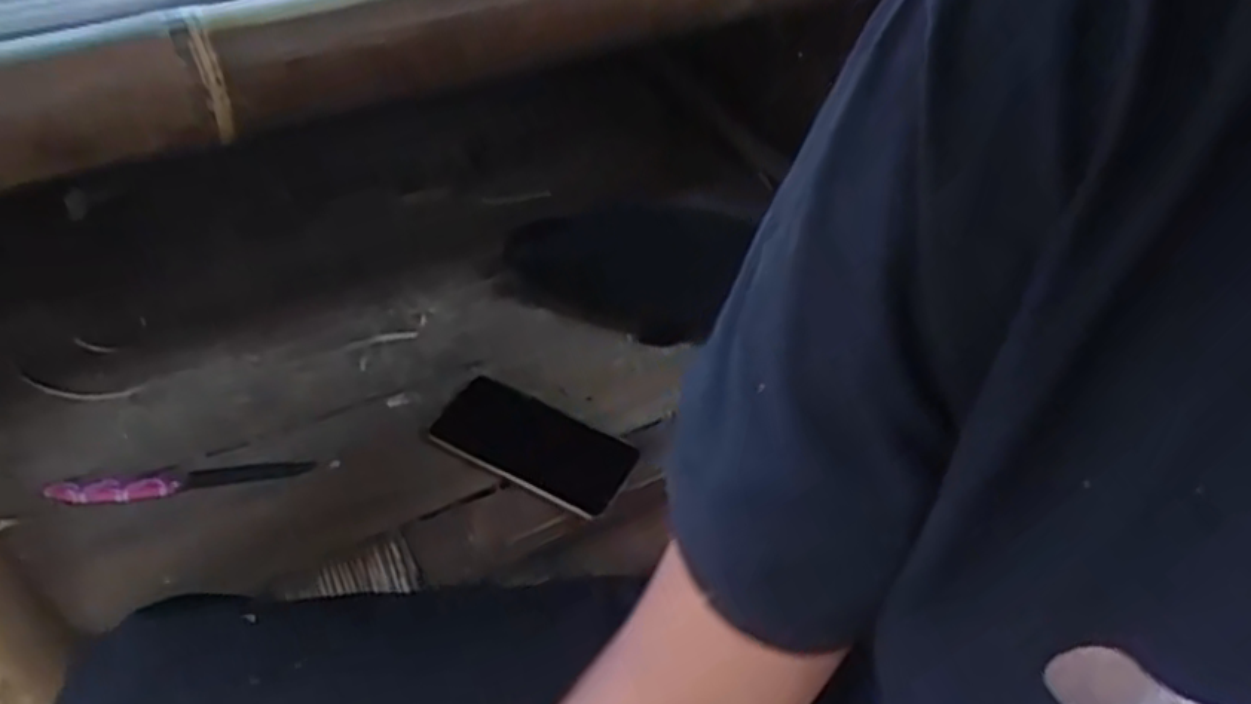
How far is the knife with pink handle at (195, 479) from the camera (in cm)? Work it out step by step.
Opposite edges: (42, 495), (316, 465)
Physical span parallel to the image plane ≈ 21.4 cm
Span in pixels = √((316 - 42)² + (495 - 465)²) = 276 px
Focal length ≈ 920 px
Distance from the camera = focal length · physical span / span in pixels = 920 · 21.4 / 276 = 71.3 cm
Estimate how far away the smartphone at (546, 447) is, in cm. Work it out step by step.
Opposite edges: (447, 404), (619, 489)
Physical span parallel to the image plane ≈ 15.8 cm
Span in pixels = √((619 - 447)² + (489 - 404)²) = 192 px
Distance from the camera = focal length · physical span / span in pixels = 920 · 15.8 / 192 = 75.7 cm
